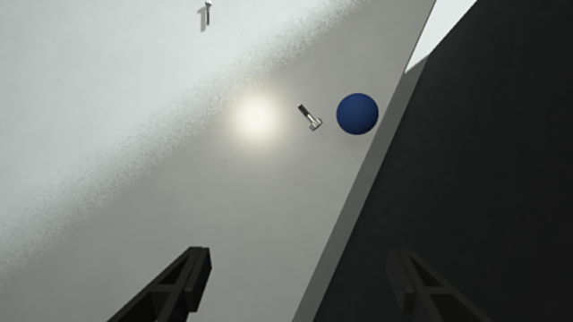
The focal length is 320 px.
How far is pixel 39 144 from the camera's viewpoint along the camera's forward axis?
32.3cm

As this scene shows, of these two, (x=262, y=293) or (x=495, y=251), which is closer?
(x=262, y=293)

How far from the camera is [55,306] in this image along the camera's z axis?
0.30 metres

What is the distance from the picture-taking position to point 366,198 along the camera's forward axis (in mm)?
1180

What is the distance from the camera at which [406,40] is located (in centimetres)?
33.8

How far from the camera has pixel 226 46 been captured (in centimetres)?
33.8

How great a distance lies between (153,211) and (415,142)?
0.76 metres

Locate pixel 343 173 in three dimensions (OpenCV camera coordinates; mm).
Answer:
(56, 12, 316)

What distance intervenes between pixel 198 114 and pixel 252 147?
0.213 feet

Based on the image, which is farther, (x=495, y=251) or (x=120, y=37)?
(x=495, y=251)

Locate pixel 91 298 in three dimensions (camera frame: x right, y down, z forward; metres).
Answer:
(-0.182, 0.129, 0.299)

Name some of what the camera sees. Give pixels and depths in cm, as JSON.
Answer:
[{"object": "bolt", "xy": [311, 118], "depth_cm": 31.5}, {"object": "ball", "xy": [357, 114], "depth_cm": 28.6}]

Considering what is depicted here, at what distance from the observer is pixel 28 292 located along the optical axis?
0.30 m

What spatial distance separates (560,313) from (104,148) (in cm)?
43.5

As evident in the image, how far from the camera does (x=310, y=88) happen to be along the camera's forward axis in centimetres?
33.0

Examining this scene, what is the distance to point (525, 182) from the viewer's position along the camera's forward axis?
376 mm

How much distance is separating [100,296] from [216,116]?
7.96 inches

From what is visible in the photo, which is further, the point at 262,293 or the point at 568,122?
the point at 568,122
